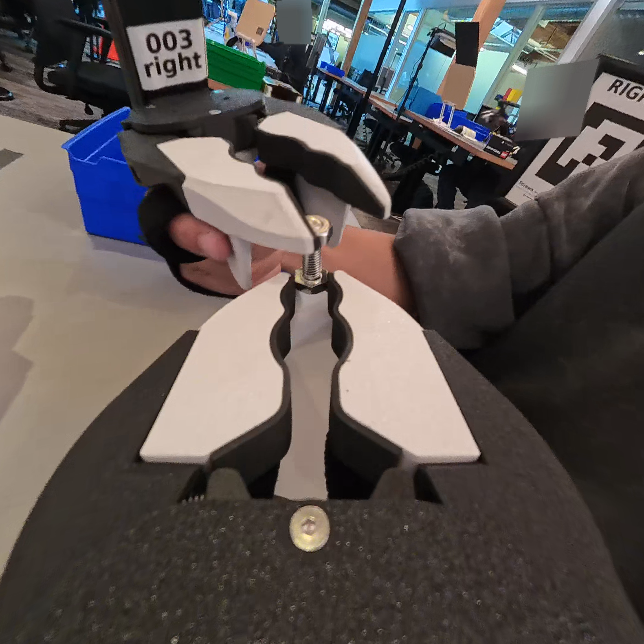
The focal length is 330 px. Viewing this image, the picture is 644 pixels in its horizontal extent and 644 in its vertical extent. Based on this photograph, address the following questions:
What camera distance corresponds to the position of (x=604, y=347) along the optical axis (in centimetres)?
31.5

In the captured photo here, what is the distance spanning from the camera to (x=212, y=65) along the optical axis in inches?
53.30

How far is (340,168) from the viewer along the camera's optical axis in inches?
4.85

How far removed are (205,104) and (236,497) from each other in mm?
185

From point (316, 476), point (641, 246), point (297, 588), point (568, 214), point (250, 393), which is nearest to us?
point (297, 588)

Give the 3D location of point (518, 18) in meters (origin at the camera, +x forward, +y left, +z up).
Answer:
(4.224, -2.651, 4.156)

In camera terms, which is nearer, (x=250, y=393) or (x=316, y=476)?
(x=250, y=393)

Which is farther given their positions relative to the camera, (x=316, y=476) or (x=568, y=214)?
(x=568, y=214)

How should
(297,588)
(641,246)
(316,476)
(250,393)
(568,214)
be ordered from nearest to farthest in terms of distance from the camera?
1. (297,588)
2. (250,393)
3. (316,476)
4. (641,246)
5. (568,214)

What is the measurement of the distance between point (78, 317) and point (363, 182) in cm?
30.3

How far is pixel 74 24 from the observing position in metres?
1.359

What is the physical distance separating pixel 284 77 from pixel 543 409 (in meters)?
2.291

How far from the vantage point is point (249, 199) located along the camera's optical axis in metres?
0.108

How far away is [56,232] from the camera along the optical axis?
36.5 centimetres

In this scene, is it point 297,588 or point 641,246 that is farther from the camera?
point 641,246

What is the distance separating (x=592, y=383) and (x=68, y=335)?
1.562ft

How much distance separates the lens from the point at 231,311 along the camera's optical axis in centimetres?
10.1

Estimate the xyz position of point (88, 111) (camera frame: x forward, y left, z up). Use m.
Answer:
(1.937, 1.482, 1.338)

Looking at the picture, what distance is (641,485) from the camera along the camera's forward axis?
0.920 feet

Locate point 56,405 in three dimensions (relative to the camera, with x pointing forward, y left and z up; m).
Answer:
(0.239, 0.194, -0.059)

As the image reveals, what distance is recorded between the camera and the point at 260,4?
6.333ft

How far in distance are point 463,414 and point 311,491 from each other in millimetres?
223

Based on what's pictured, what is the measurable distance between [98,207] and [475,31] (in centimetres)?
253.6
